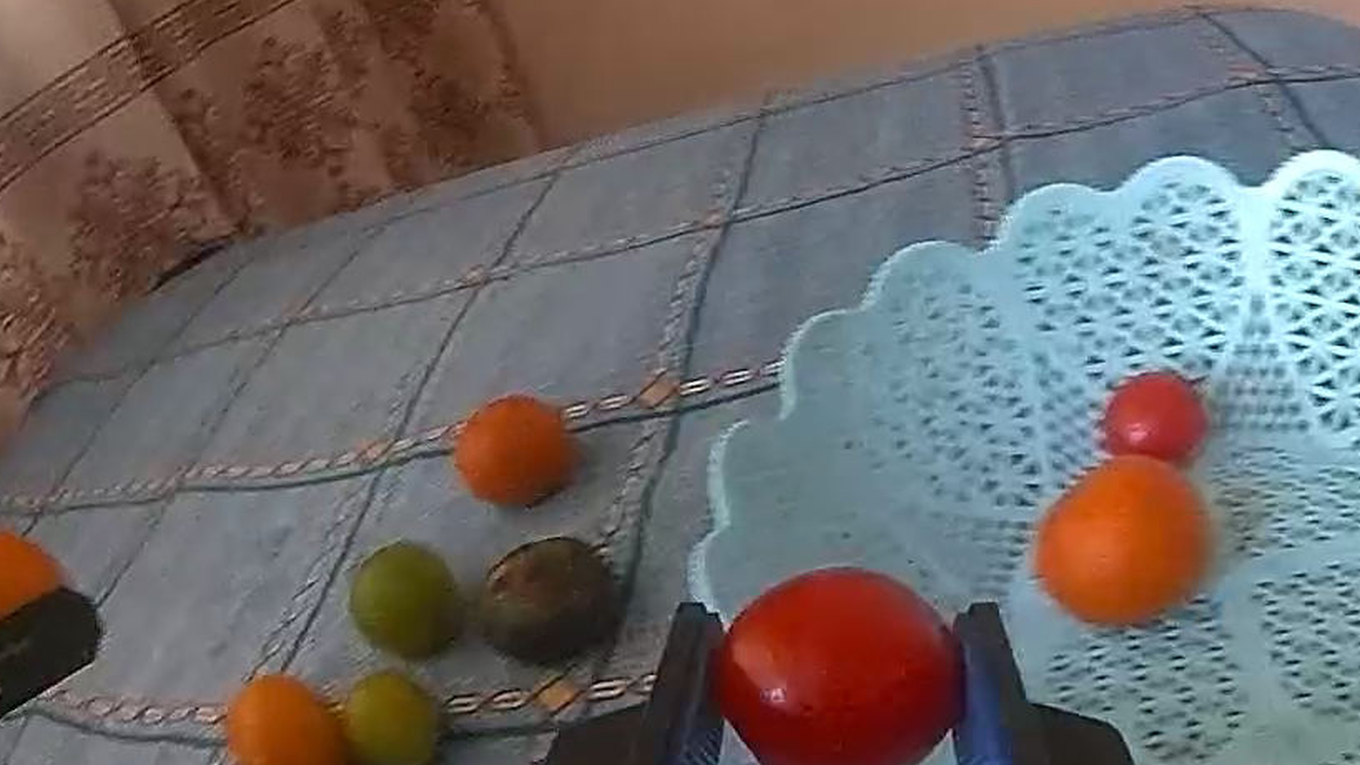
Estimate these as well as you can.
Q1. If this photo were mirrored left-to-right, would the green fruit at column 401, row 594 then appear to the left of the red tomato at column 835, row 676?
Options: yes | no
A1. no

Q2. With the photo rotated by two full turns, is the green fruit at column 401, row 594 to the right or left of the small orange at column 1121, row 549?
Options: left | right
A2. left

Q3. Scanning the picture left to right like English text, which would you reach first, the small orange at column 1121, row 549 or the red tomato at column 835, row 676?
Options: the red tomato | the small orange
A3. the red tomato

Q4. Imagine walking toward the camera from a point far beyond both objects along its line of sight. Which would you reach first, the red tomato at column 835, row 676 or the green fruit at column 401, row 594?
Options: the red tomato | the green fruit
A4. the green fruit

